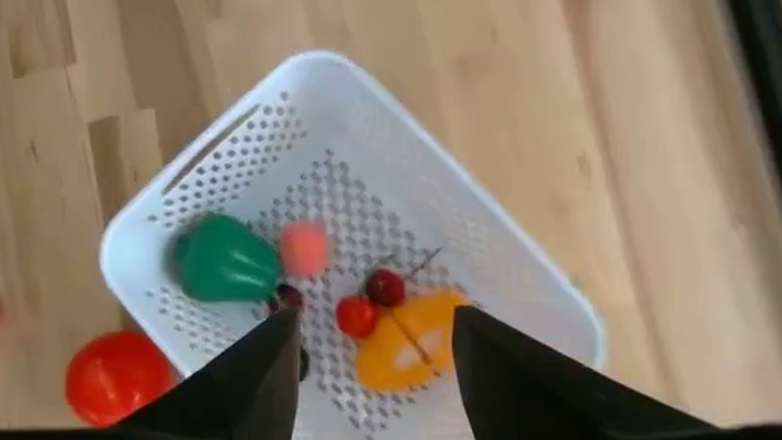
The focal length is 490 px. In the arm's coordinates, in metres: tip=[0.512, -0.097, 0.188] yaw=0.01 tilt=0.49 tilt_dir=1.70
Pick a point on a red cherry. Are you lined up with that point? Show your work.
Red cherry: at (359, 315)
Spot straight below the gripper: (375, 312)
Offset right in the picture ≈ -0.009 m
Offset up in the picture ≈ -0.002 m
Picture right, in the arm's axes = (cos(yaw), sin(yaw)) = (cos(0.01), sin(0.01)) = (1.000, 0.010)
Picture up, in the arm's axes = (-sin(yaw), cos(yaw)) = (-0.010, 1.000)
Move = offset right · picture right + offset up · picture up = -0.009 · (1.000, 0.010) + (-0.002) · (-0.010, 1.000) = (-0.009, -0.002) m
Target = tip + move = (0.512, -0.097) + (-0.009, -0.002) = (0.503, -0.099) m
Distance to move = √((-0.009)² + (-0.002)²) = 0.009 m
Lined up (within 0.02 m)? 0.009 < 0.02, so yes
